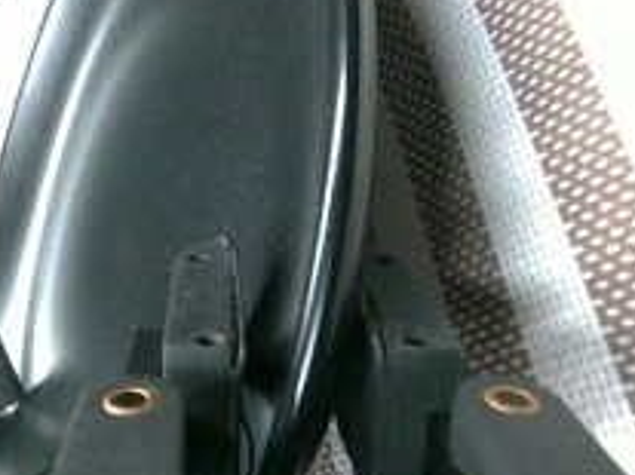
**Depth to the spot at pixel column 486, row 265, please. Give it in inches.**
4

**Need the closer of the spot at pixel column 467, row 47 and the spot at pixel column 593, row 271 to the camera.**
spot at pixel column 593, row 271

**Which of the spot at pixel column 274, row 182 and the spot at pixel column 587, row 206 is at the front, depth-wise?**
spot at pixel column 587, row 206

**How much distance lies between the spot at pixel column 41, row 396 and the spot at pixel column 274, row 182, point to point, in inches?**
5

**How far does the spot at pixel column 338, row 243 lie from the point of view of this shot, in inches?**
3

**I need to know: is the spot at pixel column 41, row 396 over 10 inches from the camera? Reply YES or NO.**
NO

